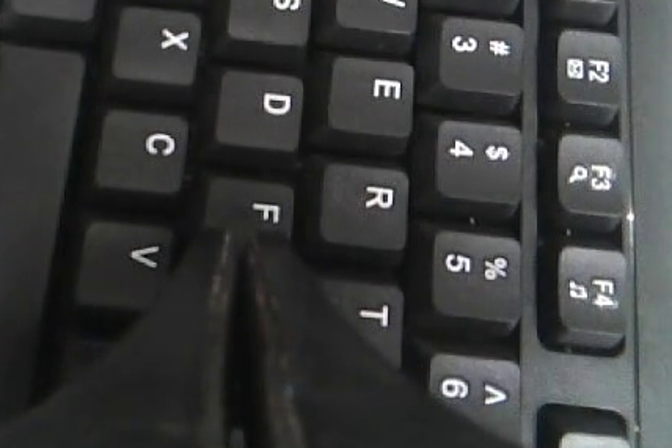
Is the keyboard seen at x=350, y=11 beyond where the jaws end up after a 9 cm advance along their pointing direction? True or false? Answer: false
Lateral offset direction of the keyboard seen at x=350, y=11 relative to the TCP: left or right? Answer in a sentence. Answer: Relative to my fingers, the keyboard seen at x=350, y=11 is on my right.
